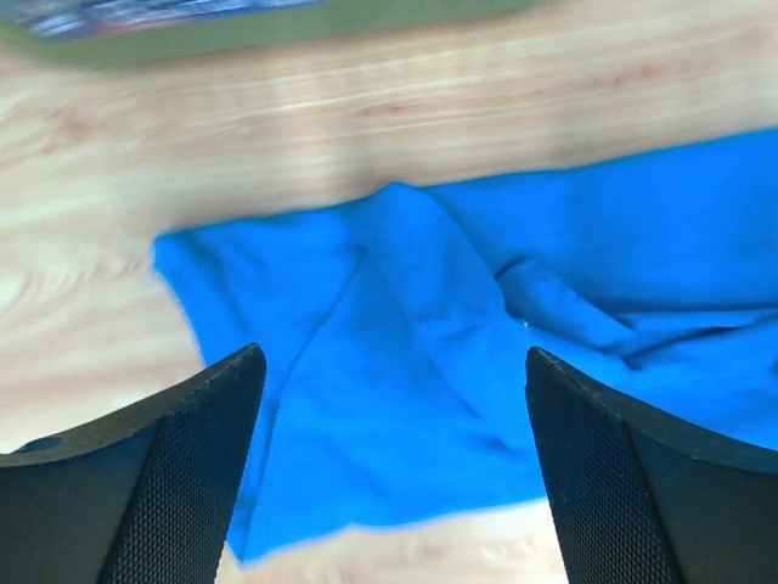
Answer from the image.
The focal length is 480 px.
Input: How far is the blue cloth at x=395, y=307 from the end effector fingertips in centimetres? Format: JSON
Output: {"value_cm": 12.5}
